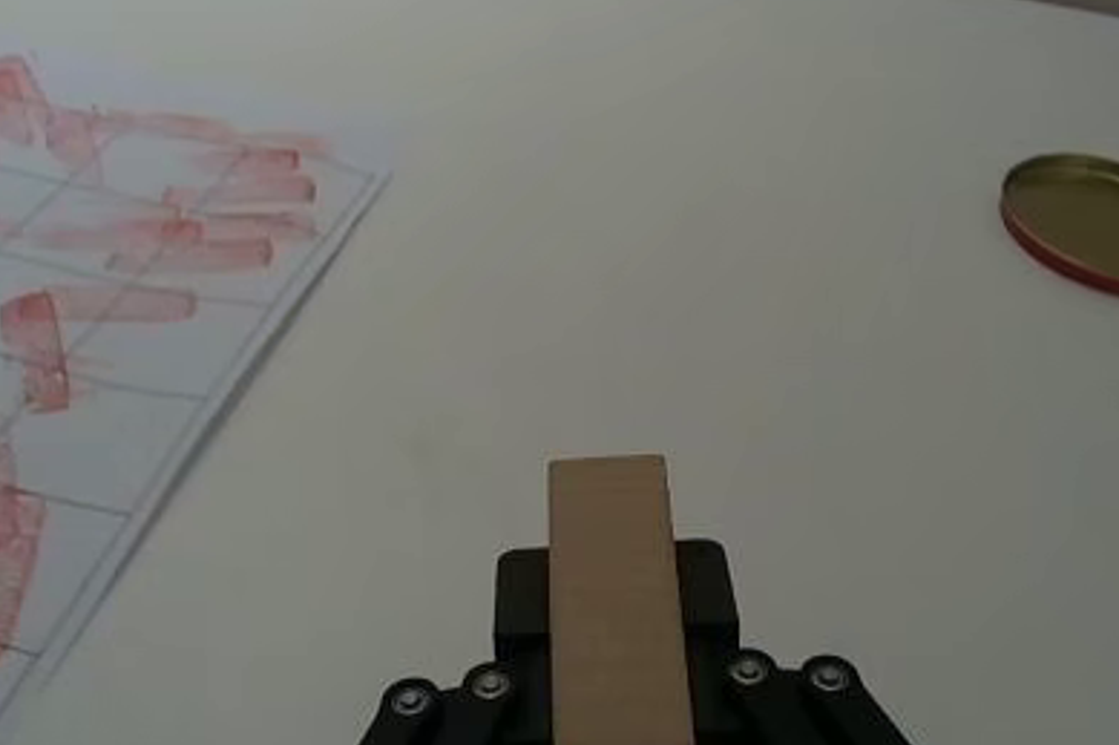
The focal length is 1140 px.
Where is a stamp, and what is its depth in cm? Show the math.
Location: (617, 599)
Endpoints: (550, 638), (685, 631)
Size in the image = √((685 - 550)² + (638 - 631)²) = 135 px
Physical size ≈ 1.8 cm
Distance from the camera = focal length × physical size / size in the image = 1140 × 1.8 / 135 = 15.2 cm
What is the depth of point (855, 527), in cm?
24.5
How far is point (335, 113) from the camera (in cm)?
34.7
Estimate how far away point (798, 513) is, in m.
0.246
